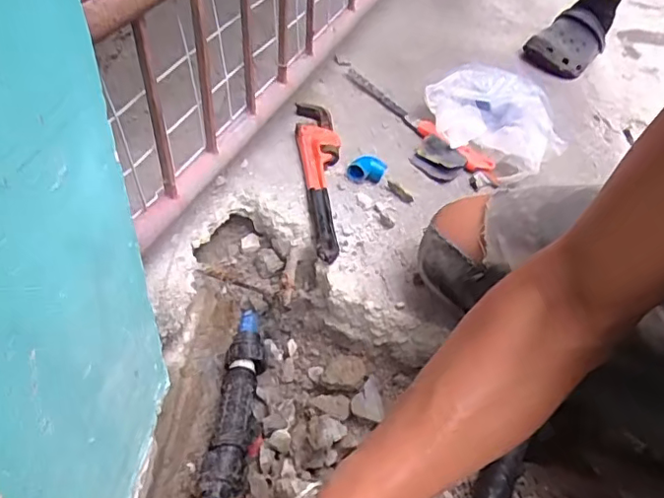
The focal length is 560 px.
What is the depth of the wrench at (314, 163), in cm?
70.4
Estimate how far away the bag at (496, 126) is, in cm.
84.0
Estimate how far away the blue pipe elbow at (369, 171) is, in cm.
73.6
